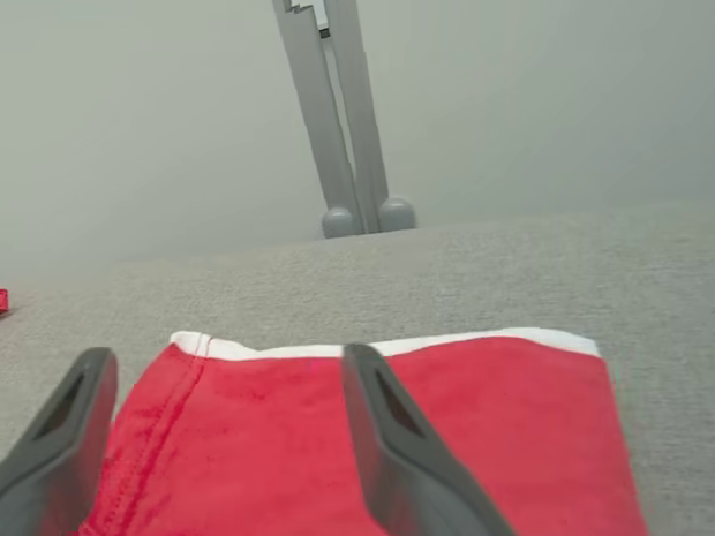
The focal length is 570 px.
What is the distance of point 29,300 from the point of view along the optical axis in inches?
16.37

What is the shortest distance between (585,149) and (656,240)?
34.5 centimetres

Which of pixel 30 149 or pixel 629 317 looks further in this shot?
pixel 30 149

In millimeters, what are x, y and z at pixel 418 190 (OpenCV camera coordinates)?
(65, -87, 700)

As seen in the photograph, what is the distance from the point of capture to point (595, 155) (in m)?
0.651

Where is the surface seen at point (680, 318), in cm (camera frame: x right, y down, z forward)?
(12.8, 2.2, 26.8)

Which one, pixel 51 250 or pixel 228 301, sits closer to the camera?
pixel 228 301

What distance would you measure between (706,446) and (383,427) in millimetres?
168

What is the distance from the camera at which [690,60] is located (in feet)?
1.947

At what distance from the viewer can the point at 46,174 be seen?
0.746 m

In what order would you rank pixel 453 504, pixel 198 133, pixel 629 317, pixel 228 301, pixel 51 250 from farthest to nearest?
1. pixel 51 250
2. pixel 198 133
3. pixel 228 301
4. pixel 629 317
5. pixel 453 504

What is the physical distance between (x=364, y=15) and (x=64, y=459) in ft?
1.963

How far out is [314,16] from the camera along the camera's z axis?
23.95 inches

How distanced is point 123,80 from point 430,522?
70.4 cm

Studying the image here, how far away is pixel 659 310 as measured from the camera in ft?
0.905

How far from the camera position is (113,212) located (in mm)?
768

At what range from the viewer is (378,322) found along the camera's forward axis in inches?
11.80

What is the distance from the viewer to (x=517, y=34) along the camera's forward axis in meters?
0.597

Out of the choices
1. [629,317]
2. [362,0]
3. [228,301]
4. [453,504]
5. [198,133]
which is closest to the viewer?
[453,504]

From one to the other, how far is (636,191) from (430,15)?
0.896 ft

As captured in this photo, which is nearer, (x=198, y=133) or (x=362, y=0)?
(x=362, y=0)

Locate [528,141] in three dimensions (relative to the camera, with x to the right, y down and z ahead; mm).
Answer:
(167, -127, 652)

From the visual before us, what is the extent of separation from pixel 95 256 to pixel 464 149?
53.4 cm
